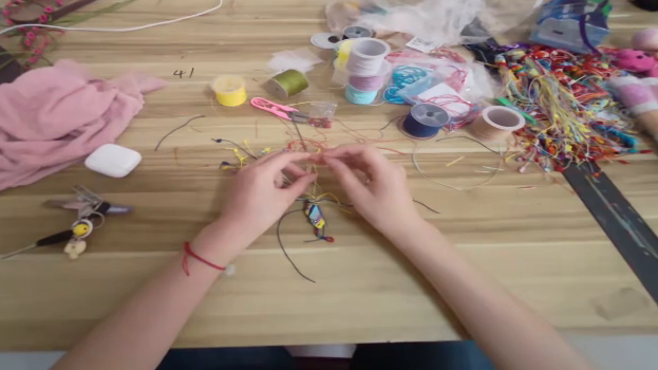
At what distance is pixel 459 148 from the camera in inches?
18.05

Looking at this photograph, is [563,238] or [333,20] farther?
[333,20]

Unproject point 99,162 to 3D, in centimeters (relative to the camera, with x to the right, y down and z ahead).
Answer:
(-27.6, -3.0, 36.7)

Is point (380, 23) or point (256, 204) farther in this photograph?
point (380, 23)

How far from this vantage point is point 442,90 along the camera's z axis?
0.475 metres

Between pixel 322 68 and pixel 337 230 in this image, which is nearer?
pixel 337 230

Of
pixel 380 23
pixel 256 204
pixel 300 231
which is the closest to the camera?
pixel 256 204

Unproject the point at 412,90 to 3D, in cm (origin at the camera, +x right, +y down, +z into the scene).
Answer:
(12.4, -18.3, 47.7)

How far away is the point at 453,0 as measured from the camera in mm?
480

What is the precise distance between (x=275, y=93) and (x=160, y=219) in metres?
0.260

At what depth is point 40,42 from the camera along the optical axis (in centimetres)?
44.5

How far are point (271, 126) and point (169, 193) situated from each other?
0.555 feet

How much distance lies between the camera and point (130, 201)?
375 millimetres

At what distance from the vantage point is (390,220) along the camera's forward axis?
1.132ft

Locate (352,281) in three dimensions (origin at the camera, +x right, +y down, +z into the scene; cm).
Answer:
(1.9, 11.6, 37.3)

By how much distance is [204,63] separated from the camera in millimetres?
473

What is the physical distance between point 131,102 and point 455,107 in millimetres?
462

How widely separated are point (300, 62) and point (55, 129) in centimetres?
36.7

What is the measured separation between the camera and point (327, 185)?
15.95 inches

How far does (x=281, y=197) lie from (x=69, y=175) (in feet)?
0.900

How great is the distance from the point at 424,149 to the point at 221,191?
0.267 metres

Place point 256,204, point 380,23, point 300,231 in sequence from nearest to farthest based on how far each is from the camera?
point 256,204, point 300,231, point 380,23

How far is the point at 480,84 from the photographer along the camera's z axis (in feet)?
1.639
